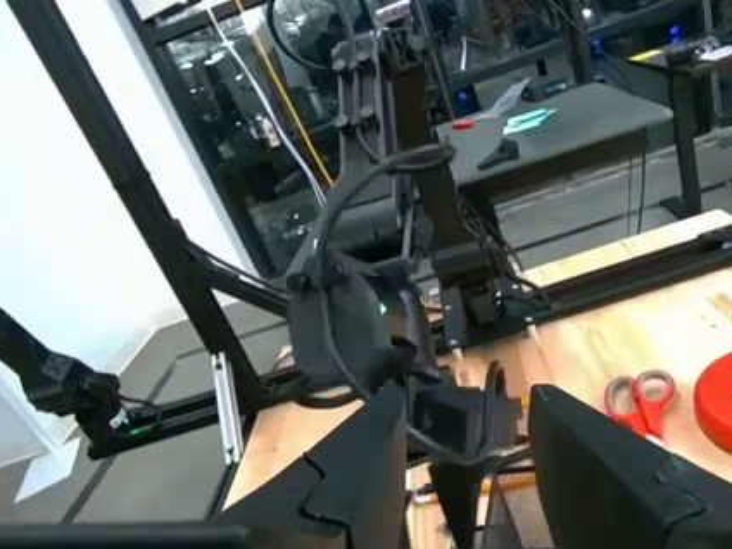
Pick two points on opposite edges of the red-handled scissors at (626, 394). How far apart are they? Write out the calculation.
Actual span ≈ 6.5 cm
Endpoints: (606, 388), (664, 407)
Span in pixels = √((664 - 606)² + (407 - 388)²) = 61 px
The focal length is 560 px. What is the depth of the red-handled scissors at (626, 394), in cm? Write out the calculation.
Distance = focal length · actual span / span in pixels = 560 · 6.5 / 61 = 59.7 cm
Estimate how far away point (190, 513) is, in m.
2.037
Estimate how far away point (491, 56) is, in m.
3.335
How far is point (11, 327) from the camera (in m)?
0.741
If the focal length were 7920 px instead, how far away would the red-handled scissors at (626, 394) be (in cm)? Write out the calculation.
Distance = focal length · actual span / span in pixels = 7920 · 6.5 / 61 = 843.9 cm
